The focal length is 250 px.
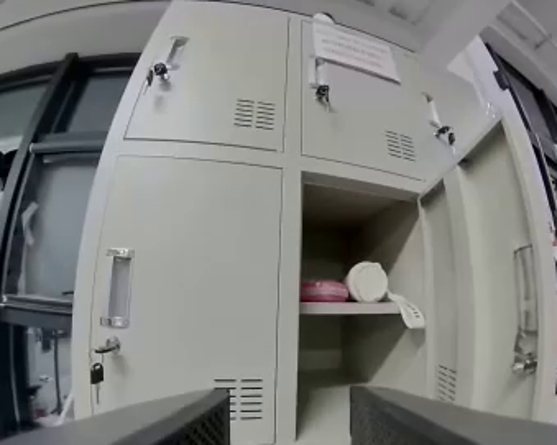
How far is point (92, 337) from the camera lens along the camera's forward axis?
0.878 feet

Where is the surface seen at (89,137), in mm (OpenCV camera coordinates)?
(-946, -460, 1084)

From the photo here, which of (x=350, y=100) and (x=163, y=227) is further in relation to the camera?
(x=350, y=100)

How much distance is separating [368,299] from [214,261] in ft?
1.047

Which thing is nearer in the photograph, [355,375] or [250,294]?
[250,294]

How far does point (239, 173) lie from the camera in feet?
1.253

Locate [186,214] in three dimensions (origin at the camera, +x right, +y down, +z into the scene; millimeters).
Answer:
(-131, -14, 346)

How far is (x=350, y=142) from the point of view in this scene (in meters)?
0.447

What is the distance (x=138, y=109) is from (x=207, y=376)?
438mm

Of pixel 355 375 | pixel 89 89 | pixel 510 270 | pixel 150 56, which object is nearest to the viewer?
pixel 510 270

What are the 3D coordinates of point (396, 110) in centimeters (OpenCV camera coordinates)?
(25.7, -25.5, 50.6)

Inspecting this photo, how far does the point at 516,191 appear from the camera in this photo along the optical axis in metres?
0.212

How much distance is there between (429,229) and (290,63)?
43.2 cm

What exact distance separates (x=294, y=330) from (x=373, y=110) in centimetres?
45.8

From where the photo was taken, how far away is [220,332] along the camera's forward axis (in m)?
0.304

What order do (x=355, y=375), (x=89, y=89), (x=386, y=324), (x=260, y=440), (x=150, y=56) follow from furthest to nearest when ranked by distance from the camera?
(x=89, y=89), (x=355, y=375), (x=386, y=324), (x=150, y=56), (x=260, y=440)

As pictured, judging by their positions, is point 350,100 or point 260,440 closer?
point 260,440

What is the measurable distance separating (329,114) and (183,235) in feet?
1.125

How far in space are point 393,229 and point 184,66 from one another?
559 mm

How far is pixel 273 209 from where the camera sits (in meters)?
0.374

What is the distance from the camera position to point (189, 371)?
0.917 ft

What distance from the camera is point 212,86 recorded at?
42.9 cm

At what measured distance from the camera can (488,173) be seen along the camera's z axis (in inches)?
10.37
